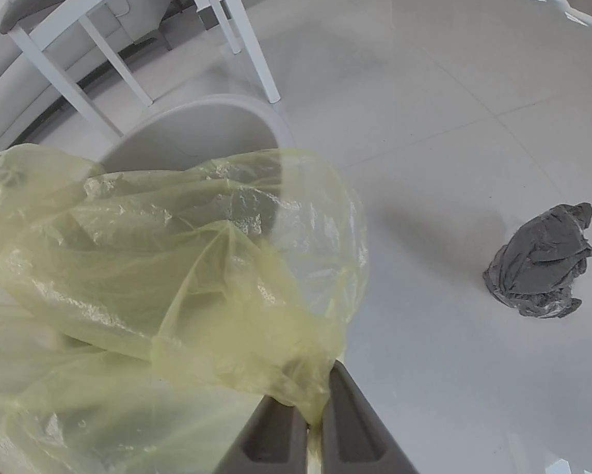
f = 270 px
please estimate depth for pixel (x=448, y=160)
Measure in meters.
roughly 0.378 m

Is pixel (x=482, y=130) more remote from the camera than pixel (x=469, y=8)? Write 1 for yes and 0 for no.
0

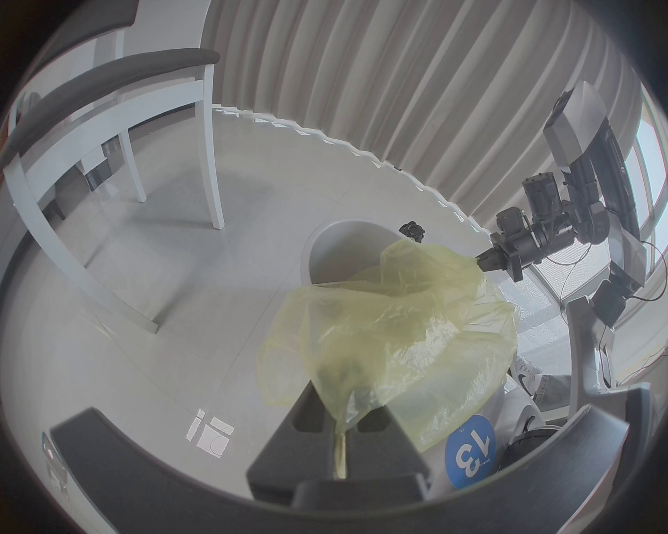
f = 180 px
please estimate depth for pixel (x=363, y=171)
Measure in meters.
roughly 0.994 m

Is pixel (x=253, y=237) more remote from the camera than pixel (x=477, y=162)? Write 1 for yes and 0 for no.
0

